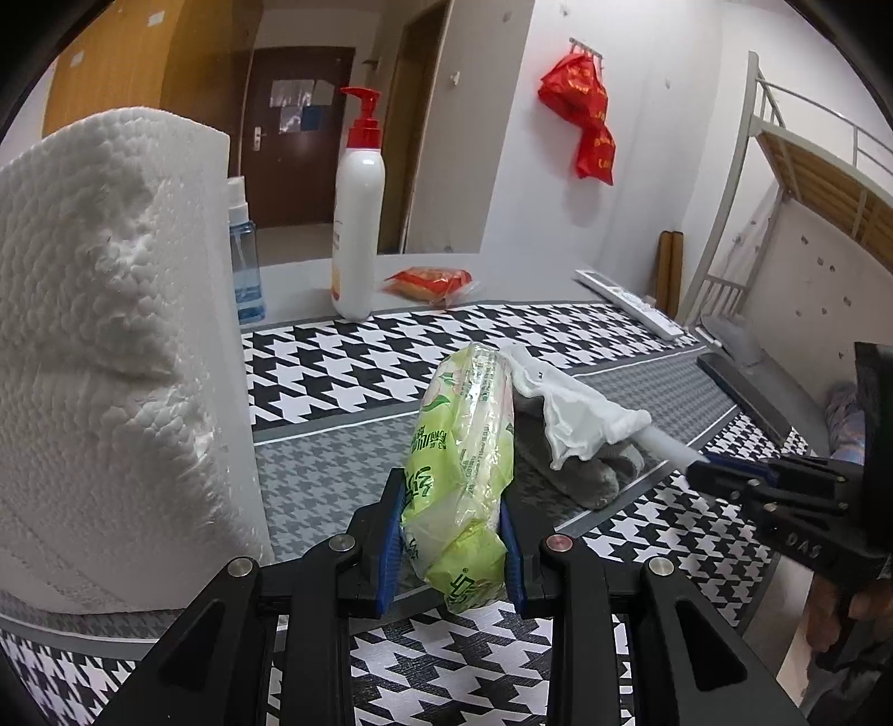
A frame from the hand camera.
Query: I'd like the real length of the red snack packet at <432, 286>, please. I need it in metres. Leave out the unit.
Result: 0.086
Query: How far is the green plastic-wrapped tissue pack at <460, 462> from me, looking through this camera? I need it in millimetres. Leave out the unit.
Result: 99
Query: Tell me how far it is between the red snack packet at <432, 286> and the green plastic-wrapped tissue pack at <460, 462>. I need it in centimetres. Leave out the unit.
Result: 25.9
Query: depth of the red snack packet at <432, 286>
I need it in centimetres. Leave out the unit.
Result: 32.6
